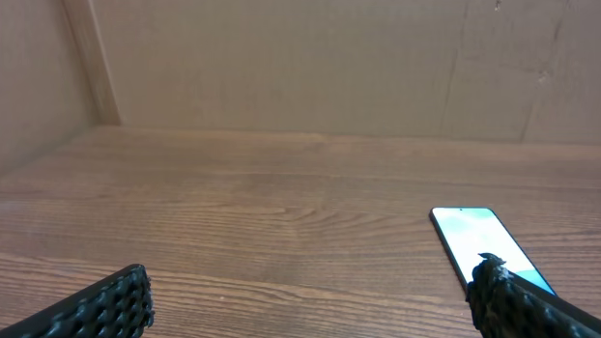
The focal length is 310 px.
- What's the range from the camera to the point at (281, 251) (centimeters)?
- It's about 34.3 cm away.
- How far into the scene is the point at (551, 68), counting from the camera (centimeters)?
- The depth is 51.9 cm.
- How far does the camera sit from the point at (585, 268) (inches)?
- 12.2 in or so.
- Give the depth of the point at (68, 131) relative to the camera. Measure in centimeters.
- That's 63.9 cm.
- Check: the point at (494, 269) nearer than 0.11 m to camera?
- yes
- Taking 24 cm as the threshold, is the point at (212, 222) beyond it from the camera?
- yes
